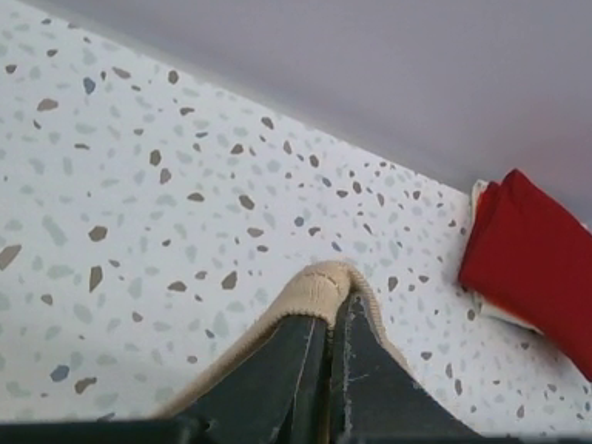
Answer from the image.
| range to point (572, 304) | 820 mm |
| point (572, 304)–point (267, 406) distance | 845 mm |
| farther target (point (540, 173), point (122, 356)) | point (540, 173) |
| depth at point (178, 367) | 585 mm |
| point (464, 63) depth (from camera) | 742 mm |
